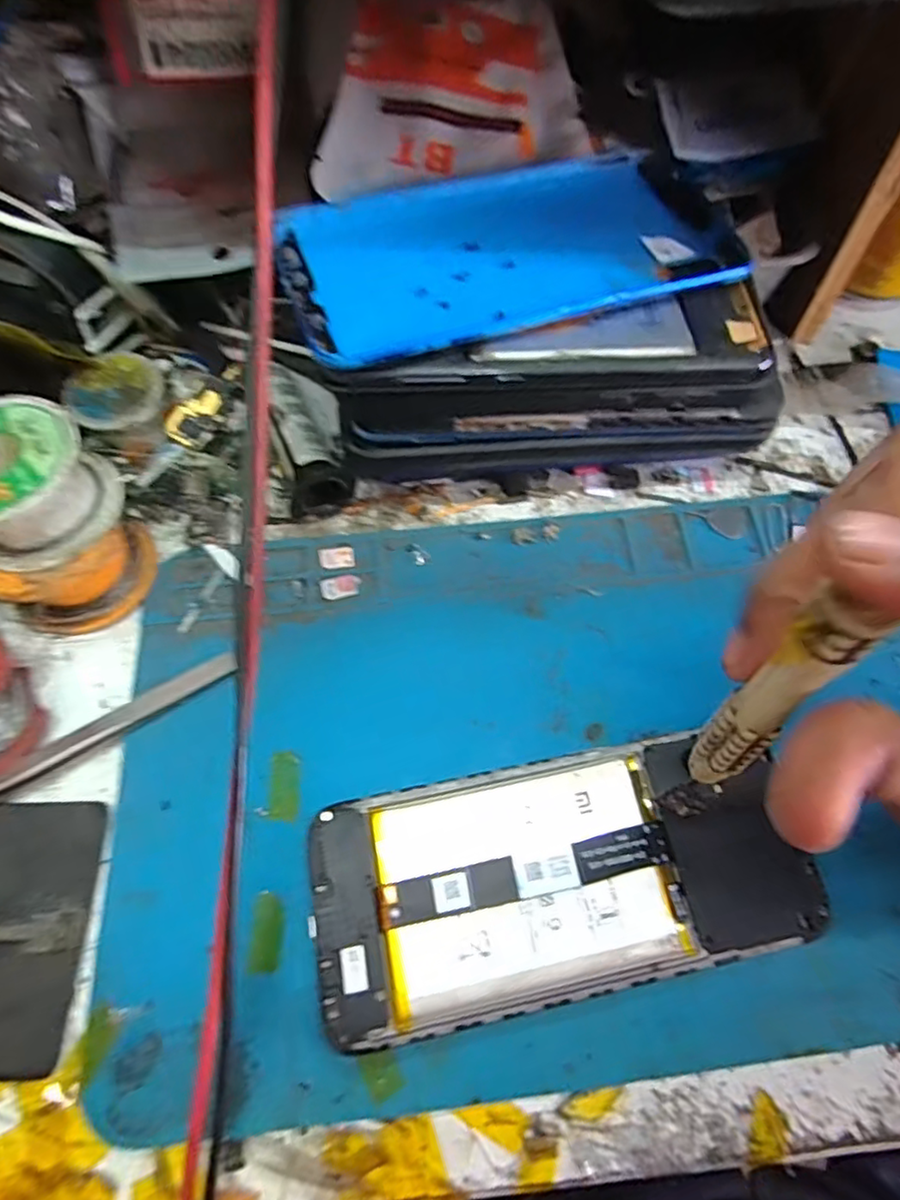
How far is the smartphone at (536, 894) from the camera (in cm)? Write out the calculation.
Edge pixels: (318, 983), (816, 868)
Real size across the line of sight ≈ 16.6 cm
Size in the image = sqrt((816 - 318)^2 + (983 - 868)^2) = 511 px
Focal length ≈ 620 px
Distance from the camera = focal length * real size / size in the image = 620 * 16.6 / 511 = 20.1 cm
